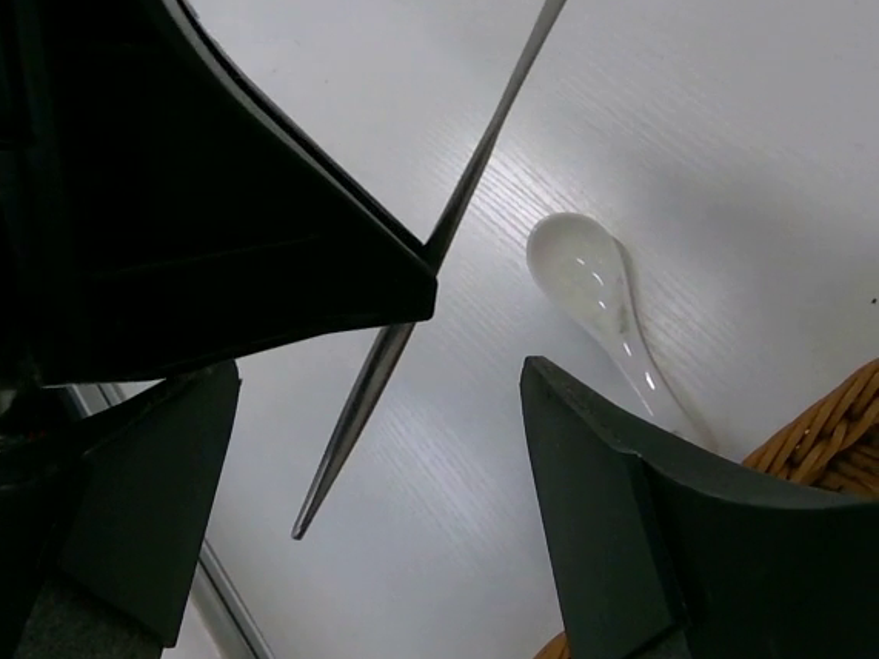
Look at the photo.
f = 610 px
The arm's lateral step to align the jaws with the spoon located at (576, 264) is 0.093 m to the right.
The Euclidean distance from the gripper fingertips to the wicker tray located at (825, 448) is 0.168 m.
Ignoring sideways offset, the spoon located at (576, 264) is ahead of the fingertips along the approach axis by 0.124 m.
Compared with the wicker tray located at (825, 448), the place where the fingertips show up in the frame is higher.
